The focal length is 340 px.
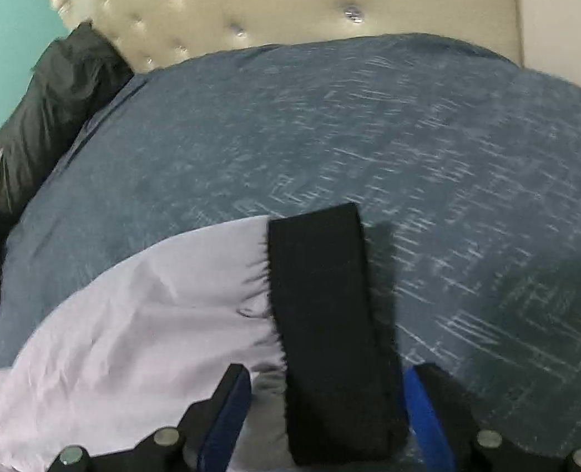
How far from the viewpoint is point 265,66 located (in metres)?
0.314

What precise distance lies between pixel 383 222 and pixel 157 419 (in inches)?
5.17

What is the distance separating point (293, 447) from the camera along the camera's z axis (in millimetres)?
100

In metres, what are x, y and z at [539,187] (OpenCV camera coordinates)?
(0.099, -0.024, 0.111)

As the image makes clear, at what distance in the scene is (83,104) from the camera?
670 mm

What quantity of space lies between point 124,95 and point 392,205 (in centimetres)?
71.6

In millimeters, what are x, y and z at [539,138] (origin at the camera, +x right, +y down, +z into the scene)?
(108, -49, 119)

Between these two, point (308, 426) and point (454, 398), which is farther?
point (308, 426)

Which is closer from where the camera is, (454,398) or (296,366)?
(454,398)

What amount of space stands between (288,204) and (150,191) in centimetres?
17.8

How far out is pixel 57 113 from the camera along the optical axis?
647mm

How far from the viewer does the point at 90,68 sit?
635mm

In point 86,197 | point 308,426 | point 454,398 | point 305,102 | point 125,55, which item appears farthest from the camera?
point 125,55

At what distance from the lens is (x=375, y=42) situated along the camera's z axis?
8.80 inches

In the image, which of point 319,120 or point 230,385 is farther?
point 319,120

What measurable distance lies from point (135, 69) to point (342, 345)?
0.835 meters

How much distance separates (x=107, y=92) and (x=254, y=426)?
0.830m

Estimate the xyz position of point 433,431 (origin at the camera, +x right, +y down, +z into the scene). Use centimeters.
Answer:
(3.6, 4.9, 7.0)

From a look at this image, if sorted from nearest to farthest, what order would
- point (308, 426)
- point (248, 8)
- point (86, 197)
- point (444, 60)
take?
point (308, 426)
point (444, 60)
point (248, 8)
point (86, 197)

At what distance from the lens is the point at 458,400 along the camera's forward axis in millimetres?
75

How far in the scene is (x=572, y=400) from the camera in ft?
0.222

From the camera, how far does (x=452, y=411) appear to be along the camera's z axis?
0.072 meters

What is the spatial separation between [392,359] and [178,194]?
8.24 inches
